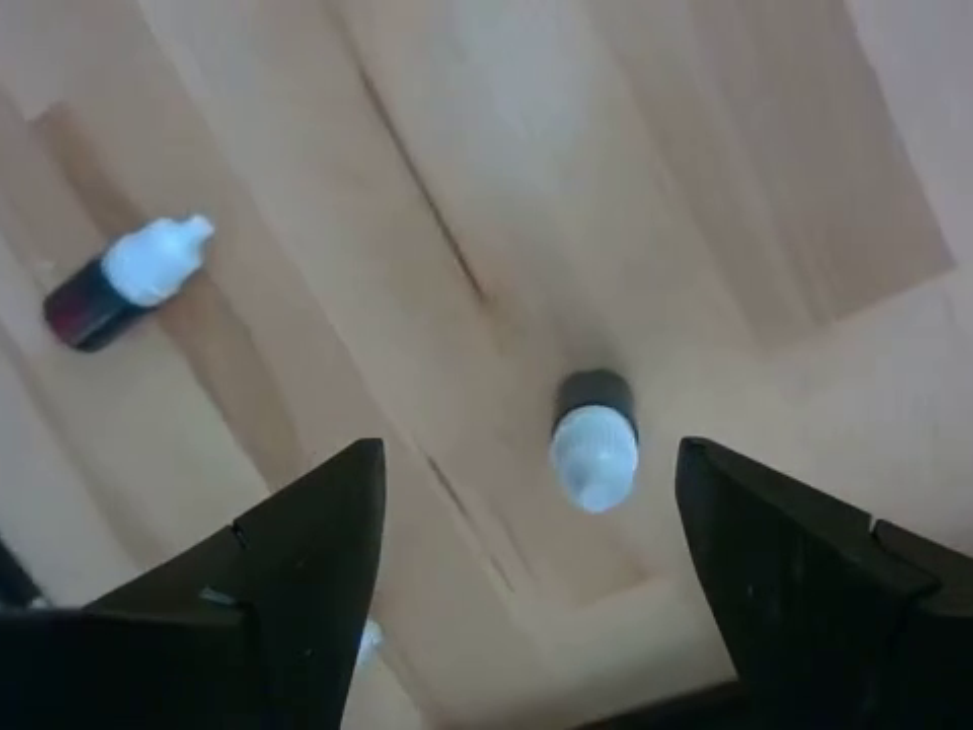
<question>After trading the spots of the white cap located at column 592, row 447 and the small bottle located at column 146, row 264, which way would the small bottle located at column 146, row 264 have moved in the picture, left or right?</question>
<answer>right</answer>
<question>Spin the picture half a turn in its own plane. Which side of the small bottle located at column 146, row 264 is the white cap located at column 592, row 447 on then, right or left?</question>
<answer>left</answer>
